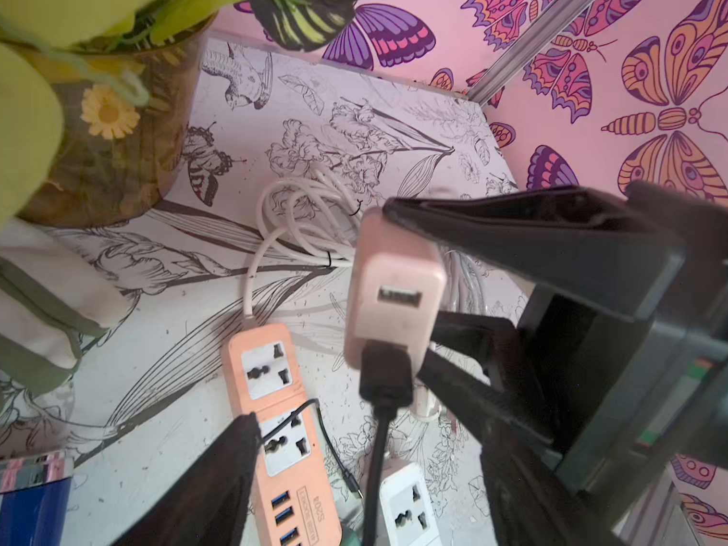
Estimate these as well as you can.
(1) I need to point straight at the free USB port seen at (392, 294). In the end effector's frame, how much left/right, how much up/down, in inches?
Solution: The in-plane displacement from the gripper axis to the free USB port seen at (392, 294) amounts to 0.2in right and 1.4in up.
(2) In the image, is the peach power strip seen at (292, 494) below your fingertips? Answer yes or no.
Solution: Yes.
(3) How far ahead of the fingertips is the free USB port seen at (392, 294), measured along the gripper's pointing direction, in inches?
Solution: About 0.7in along the axis.
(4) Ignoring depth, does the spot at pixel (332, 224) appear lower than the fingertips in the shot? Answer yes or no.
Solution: No.
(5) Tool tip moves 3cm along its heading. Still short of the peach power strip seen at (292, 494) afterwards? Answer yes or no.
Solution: yes
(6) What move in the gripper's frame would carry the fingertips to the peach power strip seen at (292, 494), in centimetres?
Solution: Move the gripper 5.5cm left, 15.6cm down and 6.8cm forward.
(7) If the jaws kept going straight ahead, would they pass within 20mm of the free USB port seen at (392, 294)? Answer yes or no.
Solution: no
